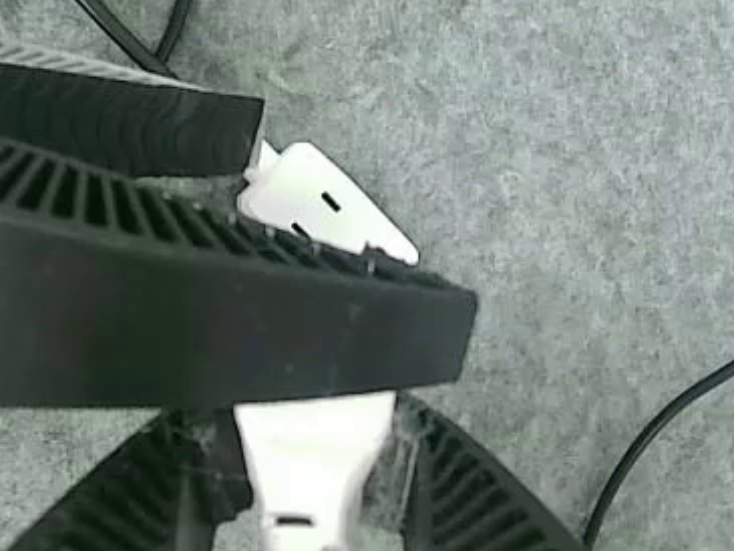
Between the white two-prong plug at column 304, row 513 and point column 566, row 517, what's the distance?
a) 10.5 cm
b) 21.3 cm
b

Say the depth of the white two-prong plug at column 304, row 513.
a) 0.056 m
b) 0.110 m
b

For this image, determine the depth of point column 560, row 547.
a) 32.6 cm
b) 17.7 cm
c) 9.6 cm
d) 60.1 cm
c

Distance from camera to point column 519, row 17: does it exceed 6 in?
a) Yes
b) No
a

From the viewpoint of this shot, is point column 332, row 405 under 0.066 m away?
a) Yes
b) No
b

